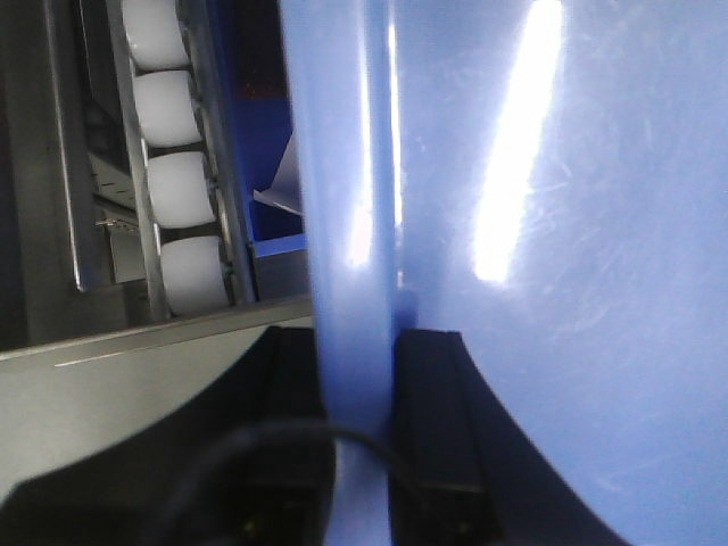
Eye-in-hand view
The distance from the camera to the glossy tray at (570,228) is 5.4 inches.
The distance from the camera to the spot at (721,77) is 5.2 inches.
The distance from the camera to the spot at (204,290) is 9.3 inches.
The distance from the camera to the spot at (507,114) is 5.1 inches.
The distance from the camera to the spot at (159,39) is 9.6 inches.
